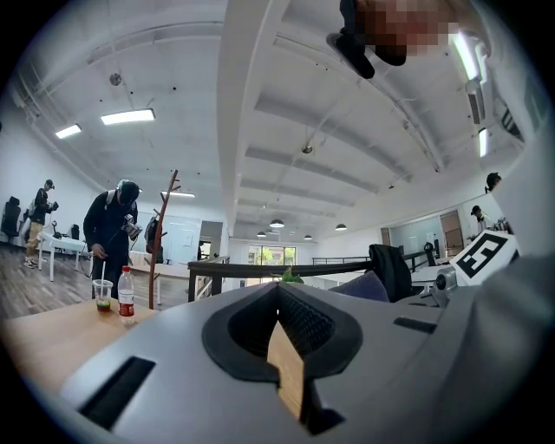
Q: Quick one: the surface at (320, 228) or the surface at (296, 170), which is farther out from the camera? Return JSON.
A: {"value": "surface at (320, 228)"}
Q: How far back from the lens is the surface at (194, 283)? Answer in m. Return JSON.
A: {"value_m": 0.64}
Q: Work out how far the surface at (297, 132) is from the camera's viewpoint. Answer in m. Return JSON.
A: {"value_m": 2.68}
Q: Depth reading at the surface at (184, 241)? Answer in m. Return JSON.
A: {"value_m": 4.34}
